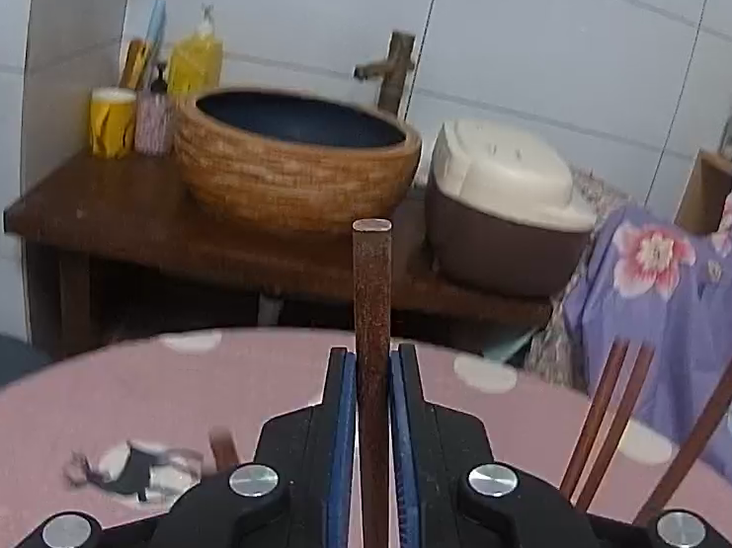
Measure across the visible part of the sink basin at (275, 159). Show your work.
Physical size ≈ 34.2 cm
Opposite edges: (175, 142), (409, 182)
Size in the image = √((409 - 175)² + (182 - 142)²) = 237 px
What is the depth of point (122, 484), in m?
0.390
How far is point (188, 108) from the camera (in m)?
0.854
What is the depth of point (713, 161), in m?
1.207
